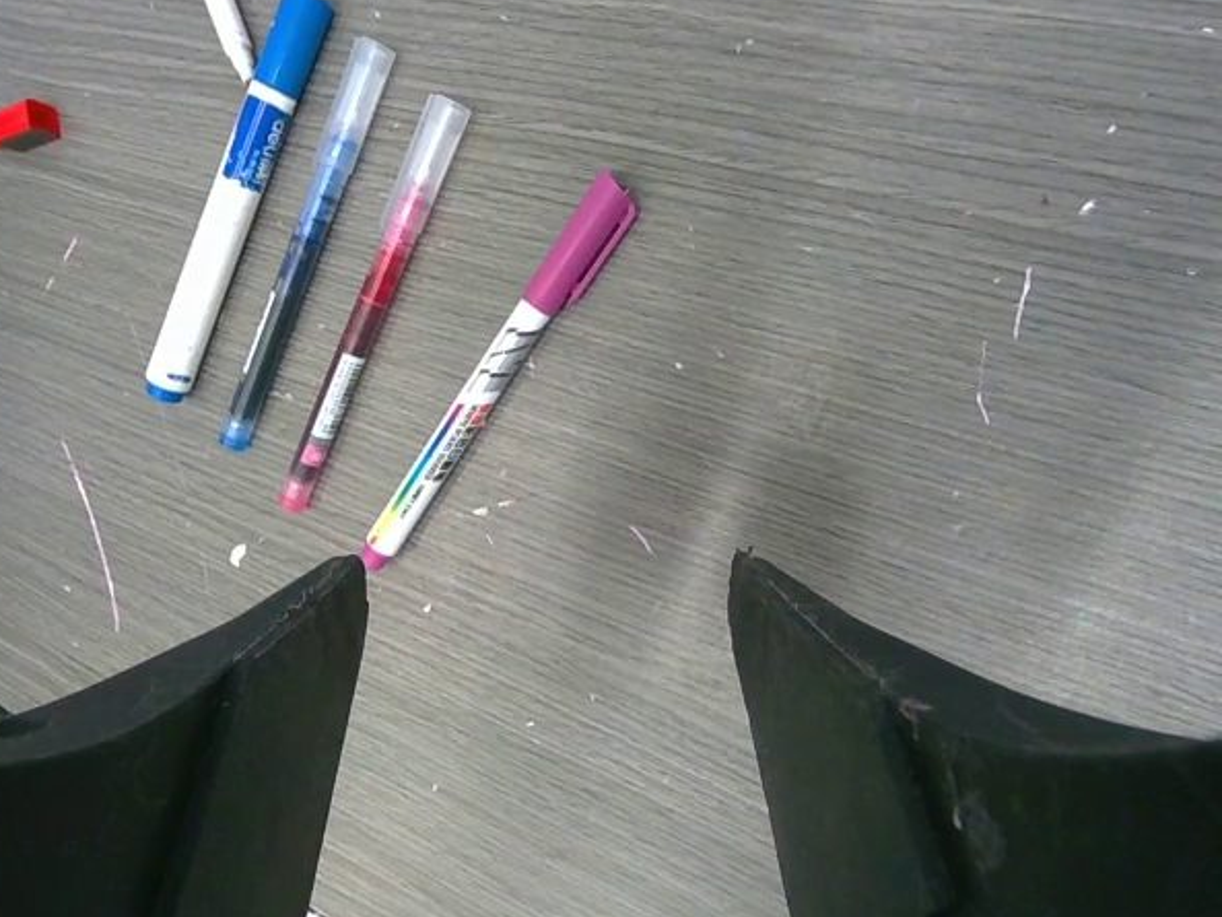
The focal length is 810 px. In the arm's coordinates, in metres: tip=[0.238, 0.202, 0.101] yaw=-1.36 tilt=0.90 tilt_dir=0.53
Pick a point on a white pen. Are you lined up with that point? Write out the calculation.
White pen: pixel (244, 58)
Spot straight below the gripper: (659, 522)
Offset right in the picture ≈ -0.136 m
Offset up in the picture ≈ 0.151 m
Picture right, in the arm's axes = (cos(yaw), sin(yaw)) = (cos(-1.36), sin(-1.36)) = (0.209, -0.978)
Picture up, in the arm's axes = (-sin(yaw), cos(yaw)) = (0.978, 0.209)
Move = offset right × picture right + offset up × picture up = -0.136 × (0.209, -0.978) + 0.151 × (0.978, 0.209) = (0.119, 0.165) m
New position = tip + move = (0.238, 0.202) + (0.119, 0.165) = (0.357, 0.367) m
Distance to move = √(0.119² + 0.165²) = 0.203 m
Lined up (within 0.02 m)? 0.203 ≥ 0.02, so no
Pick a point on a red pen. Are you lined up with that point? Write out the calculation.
Red pen: pixel (446, 120)
Spot straight below the gripper: (659, 522)
Offset right in the picture ≈ -0.061 m
Offset up in the picture ≈ 0.118 m
Picture right, in the arm's axes = (cos(yaw), sin(yaw)) = (cos(-1.36), sin(-1.36)) = (0.209, -0.978)
Picture up, in the arm's axes = (-sin(yaw), cos(yaw)) = (0.978, 0.209)
Move = offset right × picture right + offset up × picture up = -0.061 × (0.209, -0.978) + 0.118 × (0.978, 0.209) = (0.103, 0.084) m
New position = tip + move = (0.238, 0.202) + (0.103, 0.084) = (0.341, 0.286) m
Distance to move = √(0.103² + 0.084²) = 0.133 m
Lined up (within 0.02 m)? 0.133 ≥ 0.02, so no
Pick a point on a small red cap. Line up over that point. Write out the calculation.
Small red cap: pixel (19, 126)
Spot straight below the gripper: (659, 522)
Offset right in the picture ≈ -0.238 m
Offset up in the picture ≈ 0.142 m
Picture right, in the arm's axes = (cos(yaw), sin(yaw)) = (cos(-1.36), sin(-1.36)) = (0.209, -0.978)
Picture up, in the arm's axes = (-sin(yaw), cos(yaw)) = (0.978, 0.209)
Move = offset right × picture right + offset up × picture up = -0.238 × (0.209, -0.978) + 0.142 × (0.978, 0.209) = (0.089, 0.262) m
New position = tip + move = (0.238, 0.202) + (0.089, 0.262) = (0.327, 0.464) m
Distance to move = √(0.089² + 0.262²) = 0.277 m
Lined up already (within 0.02 m)? 0.277 ≥ 0.02, so no
